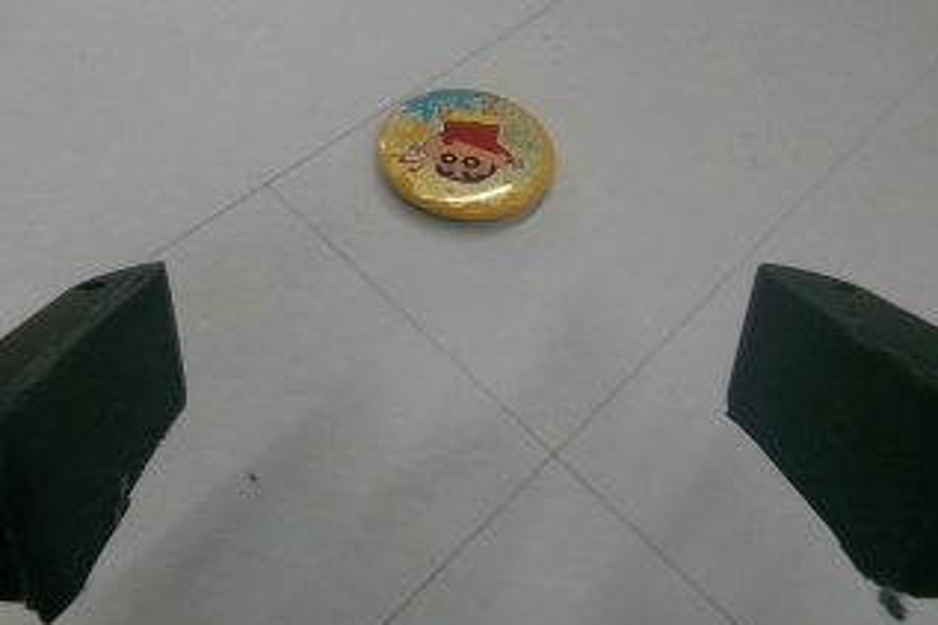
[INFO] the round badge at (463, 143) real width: 4.2 cm
